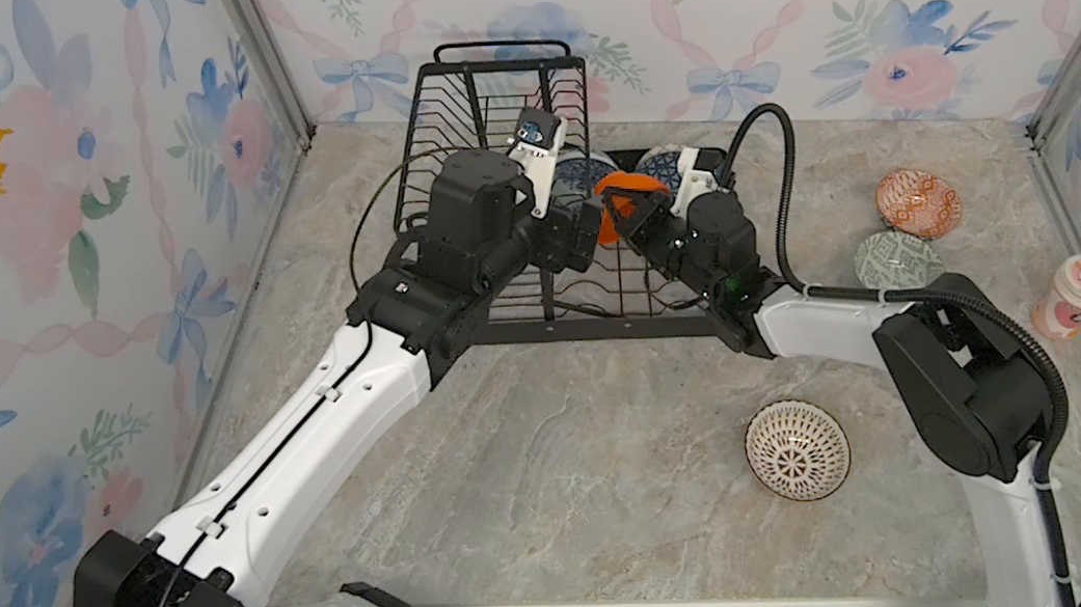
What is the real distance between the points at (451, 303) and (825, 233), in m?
0.680
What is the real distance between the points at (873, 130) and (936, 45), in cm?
15.9
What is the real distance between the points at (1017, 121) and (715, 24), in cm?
54.0
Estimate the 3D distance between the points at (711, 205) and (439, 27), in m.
0.552
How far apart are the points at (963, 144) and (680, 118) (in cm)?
44.0
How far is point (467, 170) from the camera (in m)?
0.580
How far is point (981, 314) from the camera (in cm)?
58.7
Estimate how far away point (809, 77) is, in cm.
119.7
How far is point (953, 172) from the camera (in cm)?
116.9
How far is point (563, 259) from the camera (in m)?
0.705
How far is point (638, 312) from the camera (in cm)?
99.5
